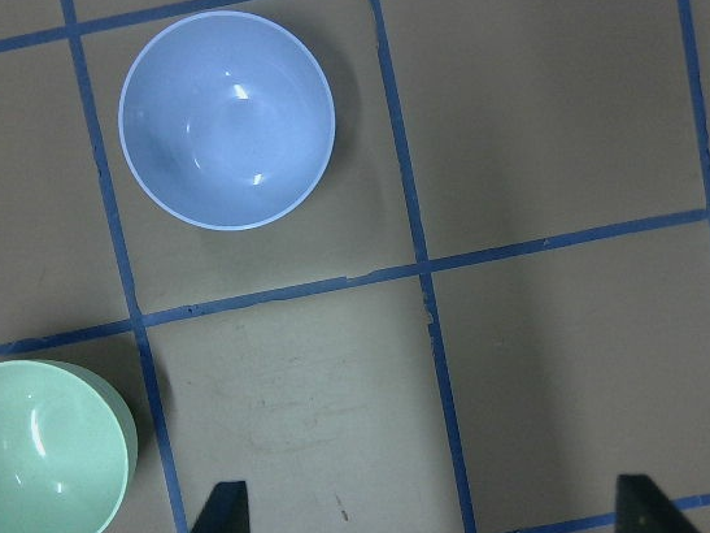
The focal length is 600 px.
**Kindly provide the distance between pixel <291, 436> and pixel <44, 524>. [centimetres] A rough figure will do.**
about 20 centimetres

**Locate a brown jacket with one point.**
I don't see any brown jacket in this image.

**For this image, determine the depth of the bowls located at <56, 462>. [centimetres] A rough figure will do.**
about 51 centimetres

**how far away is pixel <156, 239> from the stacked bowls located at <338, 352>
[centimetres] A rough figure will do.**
This photo doesn't show any stacked bowls.

